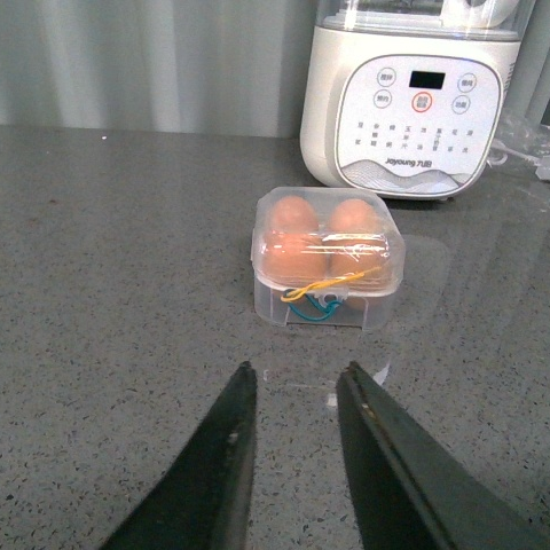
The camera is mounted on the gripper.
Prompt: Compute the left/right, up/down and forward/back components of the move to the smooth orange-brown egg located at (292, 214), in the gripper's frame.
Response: right by 2.0 centimetres; down by 5.3 centimetres; forward by 23.2 centimetres

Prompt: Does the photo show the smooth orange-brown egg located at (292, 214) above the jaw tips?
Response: yes

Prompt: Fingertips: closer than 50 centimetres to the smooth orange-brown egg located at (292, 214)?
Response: yes

